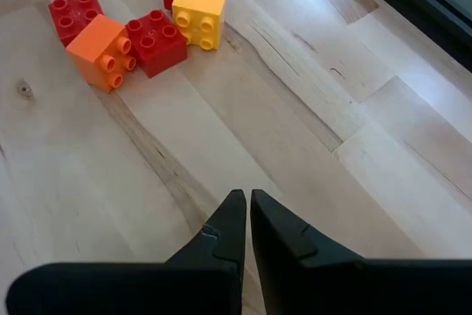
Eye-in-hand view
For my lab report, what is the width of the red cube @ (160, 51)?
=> 3.4 cm
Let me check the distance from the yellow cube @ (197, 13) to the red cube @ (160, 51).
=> 3.3 cm
